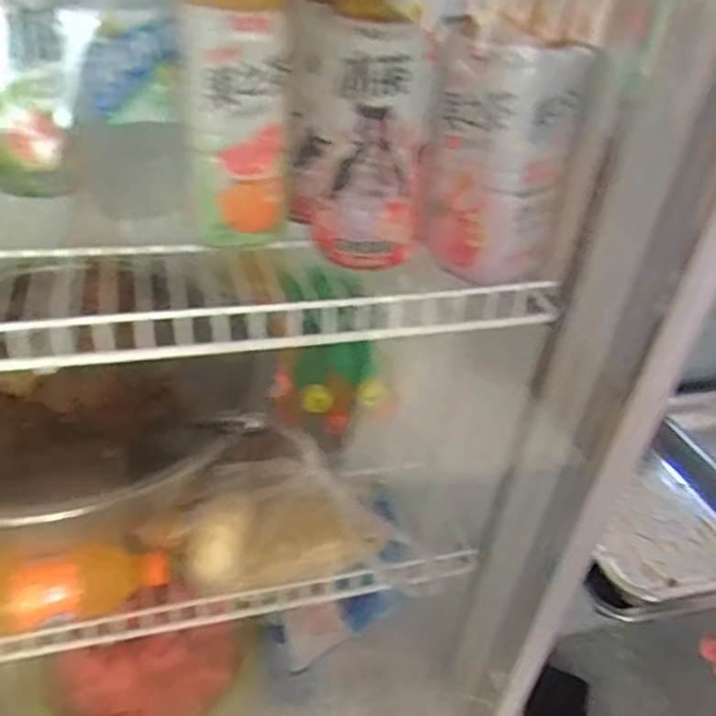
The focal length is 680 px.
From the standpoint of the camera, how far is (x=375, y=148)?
47.2 cm

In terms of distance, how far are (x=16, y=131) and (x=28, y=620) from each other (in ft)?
1.297

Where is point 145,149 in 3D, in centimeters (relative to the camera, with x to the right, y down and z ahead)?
(-16.7, -16.5, 53.3)

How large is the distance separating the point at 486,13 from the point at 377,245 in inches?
76.42

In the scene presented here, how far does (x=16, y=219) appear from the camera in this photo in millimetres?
585

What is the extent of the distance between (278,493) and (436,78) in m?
0.393

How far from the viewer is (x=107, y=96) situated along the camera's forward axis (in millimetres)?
513

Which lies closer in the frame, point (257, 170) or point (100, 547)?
point (257, 170)

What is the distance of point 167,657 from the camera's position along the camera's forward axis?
0.734 m

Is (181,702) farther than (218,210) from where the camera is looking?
Yes

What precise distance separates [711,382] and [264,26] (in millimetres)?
965

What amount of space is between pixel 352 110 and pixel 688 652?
0.856 meters

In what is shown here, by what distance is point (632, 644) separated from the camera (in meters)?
0.909

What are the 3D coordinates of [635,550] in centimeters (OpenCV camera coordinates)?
(33.4, 23.2, 81.4)

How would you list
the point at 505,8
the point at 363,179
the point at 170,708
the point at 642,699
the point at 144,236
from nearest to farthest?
1. the point at 363,179
2. the point at 144,236
3. the point at 170,708
4. the point at 642,699
5. the point at 505,8

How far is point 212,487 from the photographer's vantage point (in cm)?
65.0

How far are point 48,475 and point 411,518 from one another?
14.02 inches

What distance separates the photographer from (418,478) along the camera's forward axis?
736 mm

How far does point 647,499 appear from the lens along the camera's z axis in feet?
2.903

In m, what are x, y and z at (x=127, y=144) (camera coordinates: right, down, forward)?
(-0.183, -0.169, 0.536)

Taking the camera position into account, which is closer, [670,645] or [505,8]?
[670,645]

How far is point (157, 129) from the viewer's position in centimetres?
52.0

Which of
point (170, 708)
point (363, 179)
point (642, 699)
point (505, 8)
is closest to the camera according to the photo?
point (363, 179)
